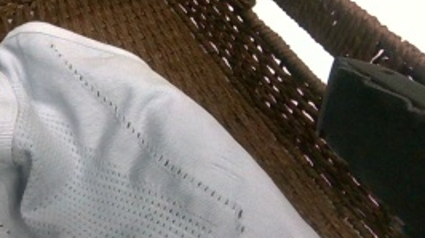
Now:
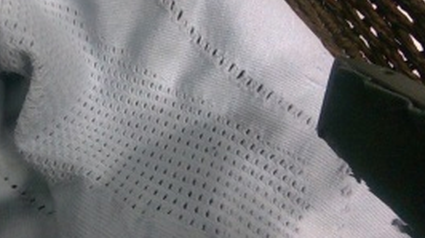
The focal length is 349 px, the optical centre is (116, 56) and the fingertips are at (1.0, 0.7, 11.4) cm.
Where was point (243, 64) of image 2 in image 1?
[168, 156]
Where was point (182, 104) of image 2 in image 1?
[133, 185]
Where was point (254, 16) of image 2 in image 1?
[176, 124]
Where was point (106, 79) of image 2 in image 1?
[85, 170]
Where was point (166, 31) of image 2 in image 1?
[121, 136]
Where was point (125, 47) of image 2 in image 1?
[97, 147]
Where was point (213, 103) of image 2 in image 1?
[151, 183]
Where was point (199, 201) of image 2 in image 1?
out of view
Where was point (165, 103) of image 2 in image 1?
[122, 185]
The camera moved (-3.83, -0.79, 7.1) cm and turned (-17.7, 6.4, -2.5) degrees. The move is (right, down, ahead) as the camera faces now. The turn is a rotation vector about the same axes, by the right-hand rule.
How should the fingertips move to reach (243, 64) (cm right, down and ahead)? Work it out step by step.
In image 1: (168, 156)
Lens distortion: small
Without the rotation = (168, 156) rotated by (17.7, -6.4, 2.5) degrees = (125, 46)
Parallax in x = 125 - 243 = -118 px
Pixels from centre = 125 - 116 = 9 px
Depth = (focal length · move right - pixels from centre · move ahead) / parallax = (349 · (-3.83) - 9 · 7.1) / (-118) = (-1336.67 - 63.9) / (-118) = -1400.57 / (-118) = 11.9 cm
Right of the camera = (x - centre x) · depth / focal length = (243 - 116) · 11.9 / 349 = 4.3 cm
Down from the camera = (y - centre y) · depth / focal length = (64 - 56) · 11.9 / 349 = 0.3 cm
Offset = (right, down, depth) - fingertips = (4.3, 0.3, 11.9) - (1.0, 0.7, 11.4) = (3.3, -0.4, 0.5) cm
Would closing now pinch that exact spot? maybe
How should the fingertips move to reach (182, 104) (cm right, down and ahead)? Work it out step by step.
In image 1: (133, 185)
Lens distortion: small
Without the rotation = (133, 185) rotated by (17.7, -6.4, 2.5) degrees = (91, 72)
Parallax in x = 91 - 182 = -91 px
Pixels from centre = 91 - 116 = -25 px
Depth = (focal length · move right - pixels from centre · move ahead) / parallax = (349 · (-3.83) - (-25) · 7.1) / (-91) = (-1336.67 - (-177.5)) / (-91) = -1159.17 / (-91) = 12.7 cm
Right of the camera = (x - centre x) · depth / focal length = (182 - 116) · 12.7 / 349 = 2.4 cm
Down from the camera = (y - centre y) · depth / focal length = (104 - 56) · 12.7 / 349 = 1.7 cm
Offset = (right, down, depth) - fingertips = (2.4, 1.7, 12.7) - (1.0, 0.7, 11.4) = (1.4, 1.0, 1.3) cm
Would closing now pinch that exact spot? maybe
